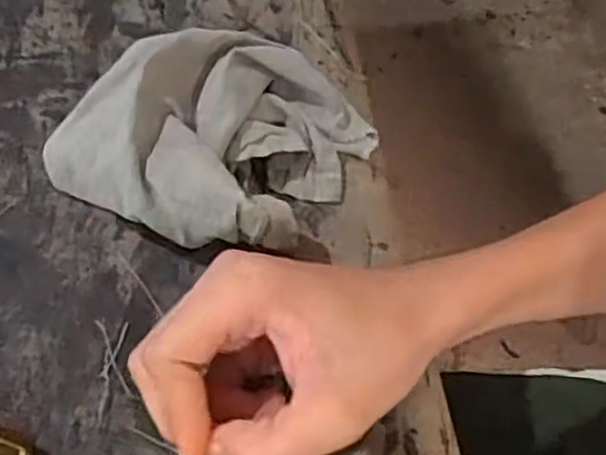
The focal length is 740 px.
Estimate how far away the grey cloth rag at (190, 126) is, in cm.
36.9
